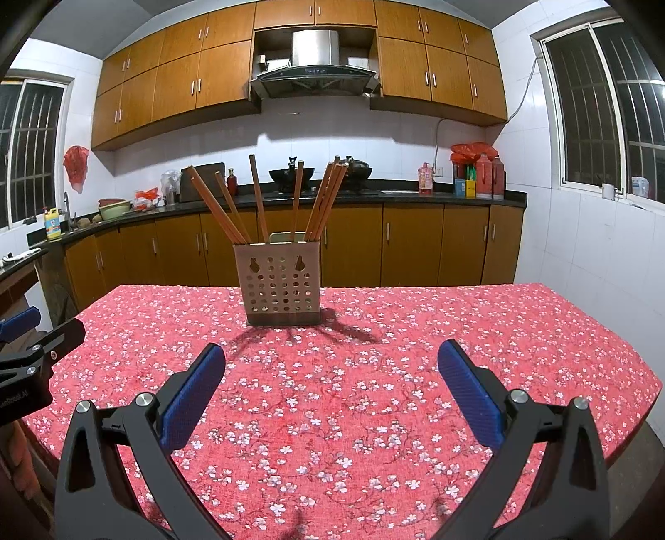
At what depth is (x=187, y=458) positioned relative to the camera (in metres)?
0.169

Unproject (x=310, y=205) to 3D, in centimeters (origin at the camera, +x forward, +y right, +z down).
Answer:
(148.1, -12.9, -38.0)

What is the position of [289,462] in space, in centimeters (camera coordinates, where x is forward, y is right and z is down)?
(18.5, -3.9, 17.8)

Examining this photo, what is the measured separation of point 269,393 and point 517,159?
2.243 meters

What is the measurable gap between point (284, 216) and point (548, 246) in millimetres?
1815

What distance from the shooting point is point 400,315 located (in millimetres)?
451

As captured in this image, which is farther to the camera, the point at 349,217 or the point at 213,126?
the point at 213,126

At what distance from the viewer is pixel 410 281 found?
1674mm

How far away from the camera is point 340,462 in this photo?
18.8 cm

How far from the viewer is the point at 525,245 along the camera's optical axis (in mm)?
1577

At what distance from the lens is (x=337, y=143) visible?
1.881 m

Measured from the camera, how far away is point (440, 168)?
197.5 centimetres

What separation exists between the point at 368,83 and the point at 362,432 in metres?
2.004

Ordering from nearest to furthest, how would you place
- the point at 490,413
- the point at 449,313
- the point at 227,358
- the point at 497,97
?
1. the point at 490,413
2. the point at 227,358
3. the point at 449,313
4. the point at 497,97

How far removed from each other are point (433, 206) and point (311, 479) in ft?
5.294

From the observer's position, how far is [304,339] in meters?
0.386

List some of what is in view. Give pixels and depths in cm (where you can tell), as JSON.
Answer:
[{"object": "chopsticks", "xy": [258, 199]}, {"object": "holder", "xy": [282, 282], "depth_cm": 39.6}]

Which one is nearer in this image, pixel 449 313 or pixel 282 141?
pixel 449 313
